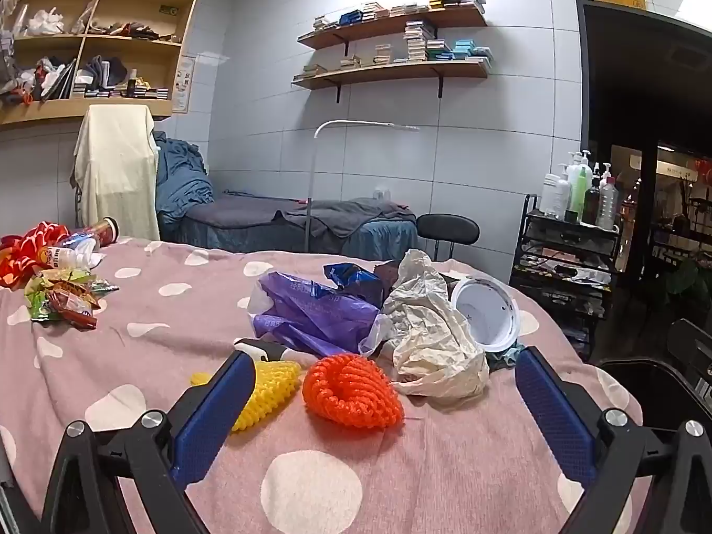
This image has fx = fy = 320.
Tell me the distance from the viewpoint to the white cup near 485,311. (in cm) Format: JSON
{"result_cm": 38.2}
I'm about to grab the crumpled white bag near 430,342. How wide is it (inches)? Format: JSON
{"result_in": 3.6}
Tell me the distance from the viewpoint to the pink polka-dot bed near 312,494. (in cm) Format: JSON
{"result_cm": 15.4}
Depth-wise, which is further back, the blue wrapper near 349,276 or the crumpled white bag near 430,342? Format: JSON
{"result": "blue wrapper"}
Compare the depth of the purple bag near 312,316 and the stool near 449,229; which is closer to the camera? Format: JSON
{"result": "purple bag"}
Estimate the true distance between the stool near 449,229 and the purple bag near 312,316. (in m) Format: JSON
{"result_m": 1.259}
